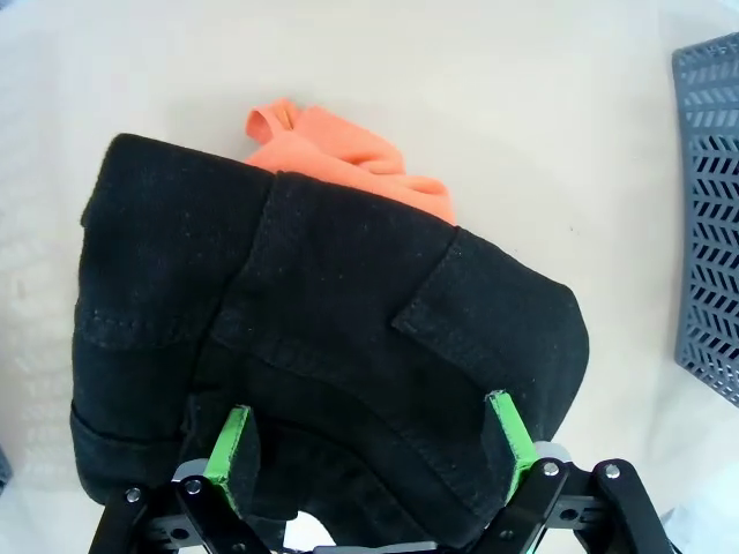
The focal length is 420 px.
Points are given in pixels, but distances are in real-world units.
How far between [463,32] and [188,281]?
0.202 meters

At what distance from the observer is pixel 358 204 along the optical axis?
0.404 ft

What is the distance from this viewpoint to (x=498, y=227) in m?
0.239

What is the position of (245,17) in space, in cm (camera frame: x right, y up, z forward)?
(-6.6, 14.0, 18.8)

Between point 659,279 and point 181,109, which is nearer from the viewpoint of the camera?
point 181,109

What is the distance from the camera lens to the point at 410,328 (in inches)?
5.20

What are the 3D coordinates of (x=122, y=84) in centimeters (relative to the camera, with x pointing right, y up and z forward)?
(-13.5, 10.6, 18.4)

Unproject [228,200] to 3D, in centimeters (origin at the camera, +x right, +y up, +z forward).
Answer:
(-4.0, 2.2, 11.3)

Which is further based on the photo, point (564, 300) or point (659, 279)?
point (659, 279)

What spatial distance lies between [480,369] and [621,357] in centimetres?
22.1

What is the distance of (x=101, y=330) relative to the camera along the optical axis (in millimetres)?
106

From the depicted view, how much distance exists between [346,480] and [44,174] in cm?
23.0

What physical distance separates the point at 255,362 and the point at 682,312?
34.3 cm

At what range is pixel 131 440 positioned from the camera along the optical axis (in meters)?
0.118

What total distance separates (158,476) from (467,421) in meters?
0.112

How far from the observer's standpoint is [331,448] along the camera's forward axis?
14.2cm

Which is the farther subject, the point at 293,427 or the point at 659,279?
the point at 659,279

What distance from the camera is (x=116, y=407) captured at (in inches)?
4.47

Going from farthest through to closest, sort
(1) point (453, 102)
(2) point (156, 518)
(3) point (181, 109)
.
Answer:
1. (1) point (453, 102)
2. (3) point (181, 109)
3. (2) point (156, 518)

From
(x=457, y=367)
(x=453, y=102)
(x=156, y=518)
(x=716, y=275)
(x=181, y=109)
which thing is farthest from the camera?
(x=716, y=275)

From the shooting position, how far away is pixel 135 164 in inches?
4.05

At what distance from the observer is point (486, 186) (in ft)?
0.762

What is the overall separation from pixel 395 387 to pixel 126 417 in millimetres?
91
